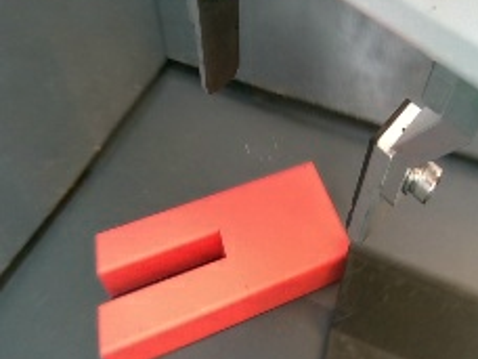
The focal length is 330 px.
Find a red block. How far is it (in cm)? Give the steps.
Pixel: (256, 246)
Edges: (99, 308), (333, 208)
Size in the image = sqrt((333 - 99)**2 + (308 - 208)**2) = 254 px
Physical size ~ 14.9 cm
Distance from the camera = focal length * physical size / size in the image = 330 * 14.9 / 254 = 19.4 cm
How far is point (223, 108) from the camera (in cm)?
30.6
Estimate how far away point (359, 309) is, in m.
0.19
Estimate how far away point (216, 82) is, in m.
0.17
